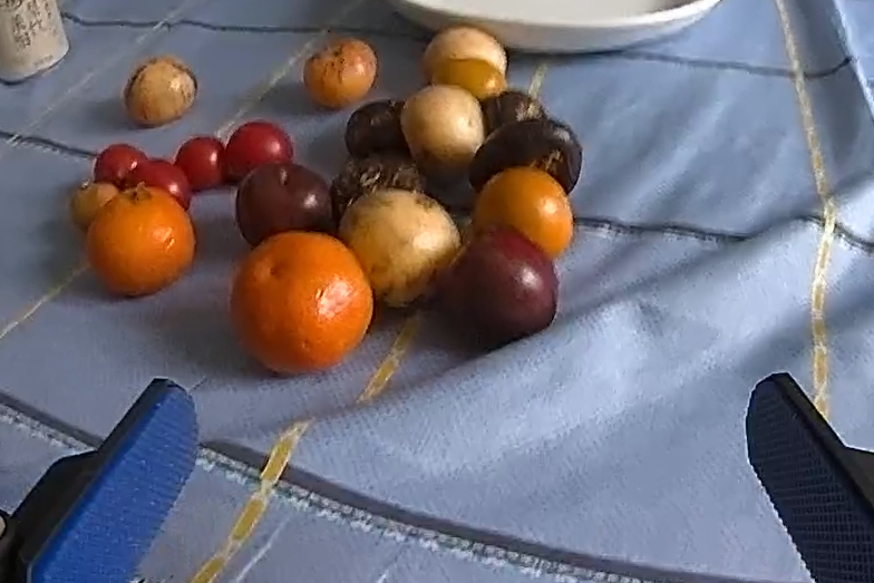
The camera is 18 cm above the table.
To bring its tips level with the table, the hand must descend 7 cm.
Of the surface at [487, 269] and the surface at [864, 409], the surface at [864, 409] is lower.
